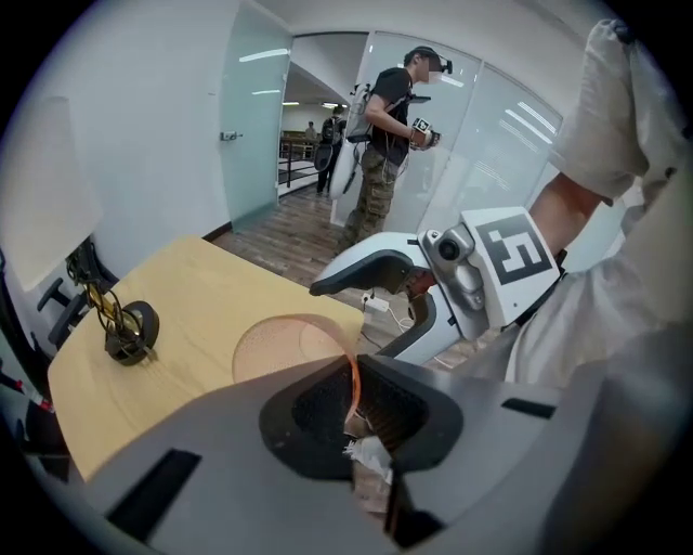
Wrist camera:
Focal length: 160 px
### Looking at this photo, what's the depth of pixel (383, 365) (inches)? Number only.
3.5

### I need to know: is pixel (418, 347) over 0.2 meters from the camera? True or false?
false

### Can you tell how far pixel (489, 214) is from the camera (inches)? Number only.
4.1

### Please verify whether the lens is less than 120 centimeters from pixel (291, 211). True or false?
false

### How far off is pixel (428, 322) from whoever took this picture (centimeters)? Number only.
11.7

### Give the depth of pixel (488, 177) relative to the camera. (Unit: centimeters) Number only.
124.5

